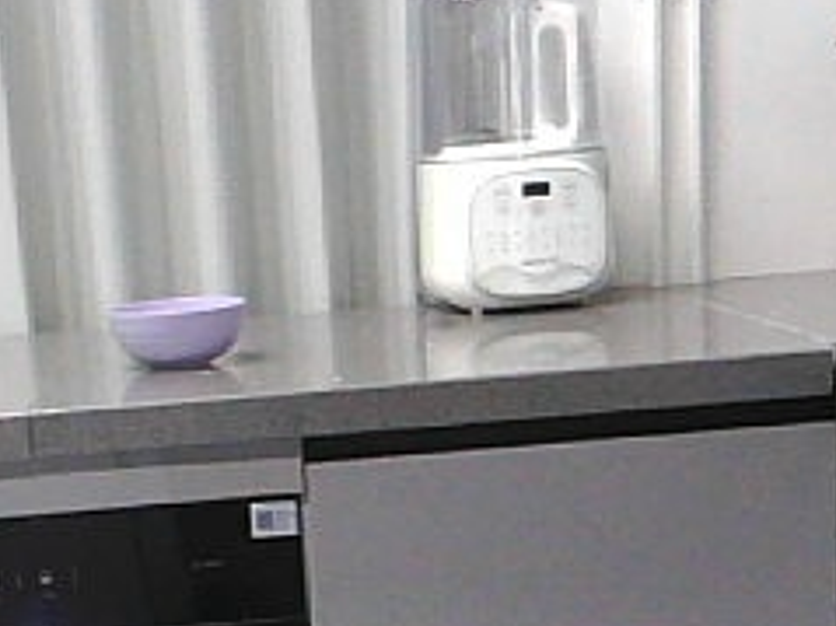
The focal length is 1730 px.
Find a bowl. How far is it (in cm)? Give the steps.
Location: (166, 330)
Opposite edges: (113, 330), (236, 330)
Apparent size = 236 − 113 = 123 px
Actual size ≈ 11.4 cm
Distance from the camera = focal length × actual size ÷ apparent size = 1730 × 11.4 ÷ 123 = 160.3 cm
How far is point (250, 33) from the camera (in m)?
2.025
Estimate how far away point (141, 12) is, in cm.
202.5
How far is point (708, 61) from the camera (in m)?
2.018
